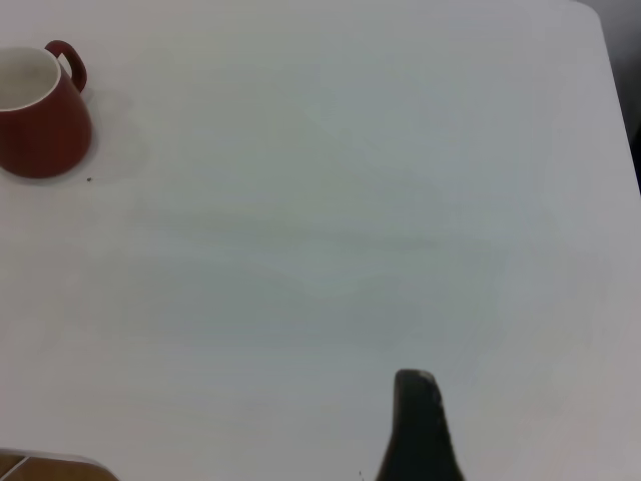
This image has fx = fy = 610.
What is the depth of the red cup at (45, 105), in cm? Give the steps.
Physical span ≈ 11.1 cm
Endpoints: (45, 47), (45, 176)
Span in the image = 176 - 47 = 129 px
Distance = focal length × physical span / span in the image = 610 × 11.1 / 129 = 52.5 cm
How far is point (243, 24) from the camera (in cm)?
67.4
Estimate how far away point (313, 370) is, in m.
0.481
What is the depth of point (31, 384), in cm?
47.0
